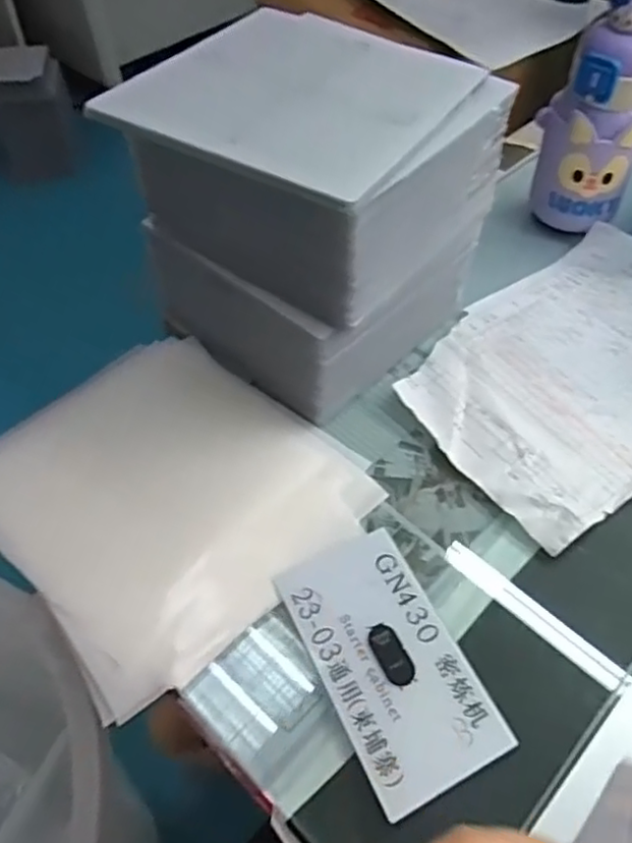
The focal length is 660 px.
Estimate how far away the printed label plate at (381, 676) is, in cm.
38.5
